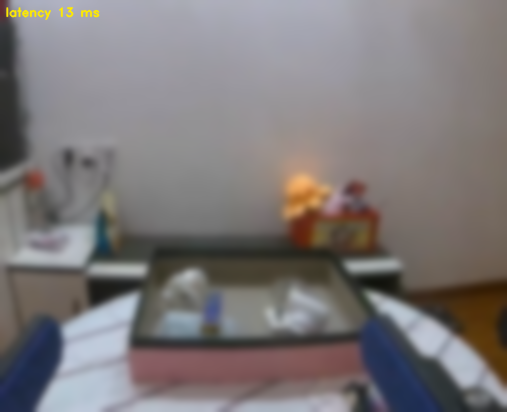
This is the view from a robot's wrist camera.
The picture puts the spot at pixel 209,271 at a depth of 0.569 metres.
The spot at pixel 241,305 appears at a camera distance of 0.513 metres.
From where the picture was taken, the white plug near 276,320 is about 0.402 metres away.
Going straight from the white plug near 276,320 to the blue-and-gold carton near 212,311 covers 0.072 metres.
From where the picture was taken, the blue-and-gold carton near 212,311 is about 0.414 metres away.
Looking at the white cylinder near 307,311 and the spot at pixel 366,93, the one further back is the spot at pixel 366,93.
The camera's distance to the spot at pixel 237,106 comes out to 1.480 metres.
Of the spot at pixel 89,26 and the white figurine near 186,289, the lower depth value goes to the white figurine near 186,289.
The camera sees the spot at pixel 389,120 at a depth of 1.600 metres.
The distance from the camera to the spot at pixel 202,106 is 1.458 metres.
